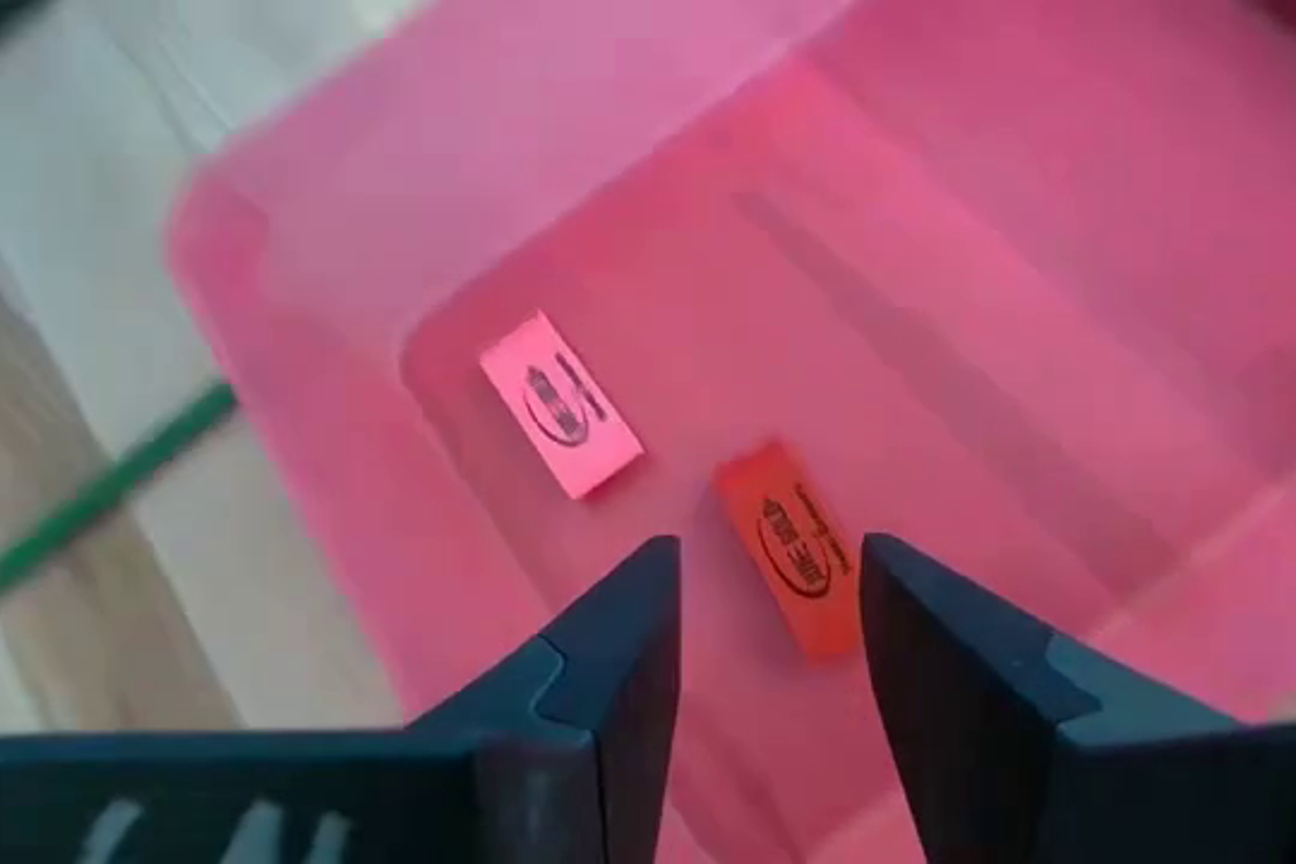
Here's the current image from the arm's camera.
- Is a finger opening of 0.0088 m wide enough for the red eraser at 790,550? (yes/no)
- no
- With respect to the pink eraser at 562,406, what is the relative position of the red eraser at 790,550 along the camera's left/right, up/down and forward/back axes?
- right 0.054 m, then down 0.033 m, then back 0.017 m
